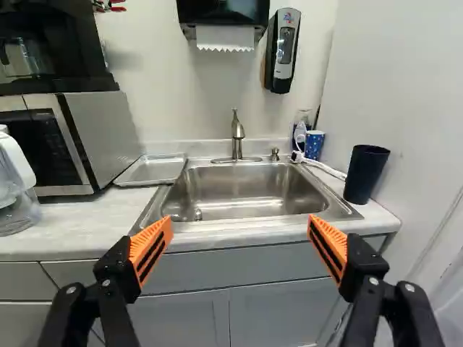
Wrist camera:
Please work out how wide the blue patterned cup at 314,136 is.
Answer:
3.1 inches or so.
how far is the blue patterned cup at 314,136 from the silver microwave at 77,139 in real life
Answer:
34.1 inches or so.
What length does the blue patterned cup at 314,136 have?
Answer:
Maybe 5.2 inches.
Determine whether the silver microwave at 77,139 or the blue patterned cup at 314,136 is closer to the camera.
Answer:
That would be the silver microwave.
